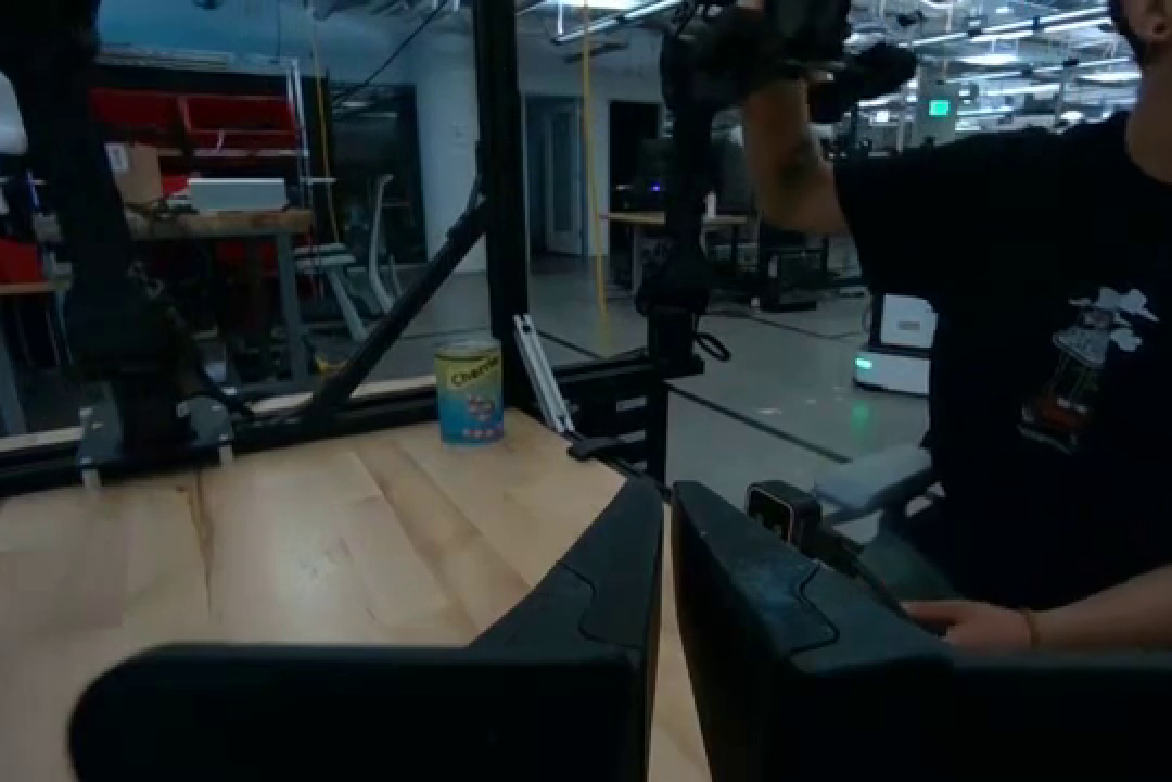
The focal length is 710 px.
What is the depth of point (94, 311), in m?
0.584
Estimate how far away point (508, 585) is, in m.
0.461
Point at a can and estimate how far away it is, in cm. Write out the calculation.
Pixel: (465, 359)
Edges: (469, 342), (469, 444)
Span in the image = 444 - 342 = 102 px
Physical span ≈ 10.2 cm
Distance = focal length × physical span / span in the image = 710 × 10.2 / 102 = 71.0 cm
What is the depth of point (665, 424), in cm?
91.7
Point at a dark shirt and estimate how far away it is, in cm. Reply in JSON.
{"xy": [1107, 281], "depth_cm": 51.1}
